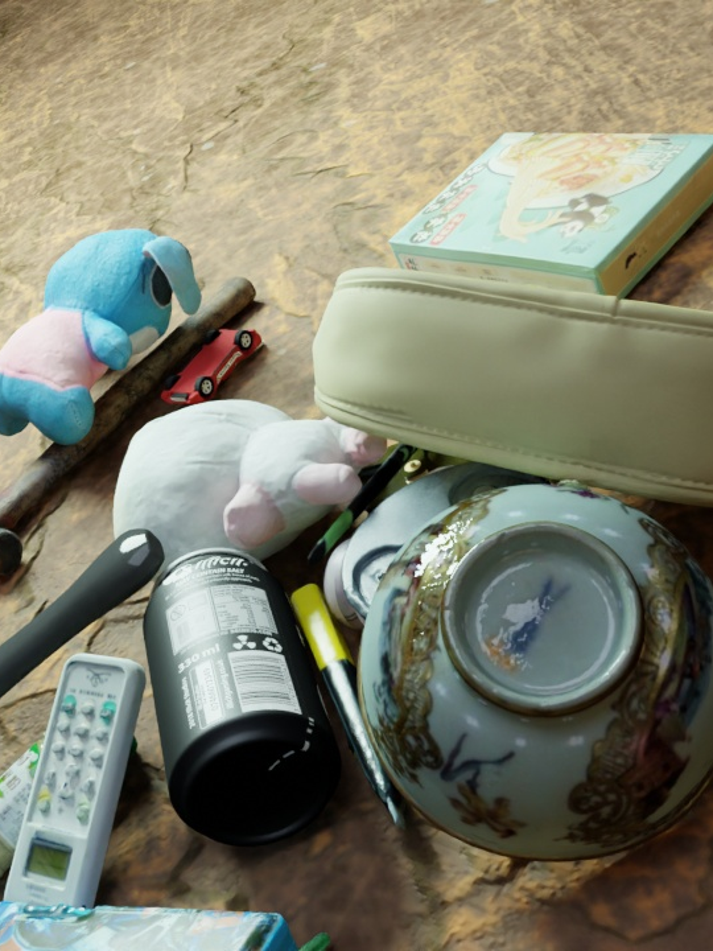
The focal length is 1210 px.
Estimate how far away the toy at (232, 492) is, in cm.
70.4
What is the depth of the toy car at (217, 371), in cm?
92.7
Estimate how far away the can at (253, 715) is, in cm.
60.2
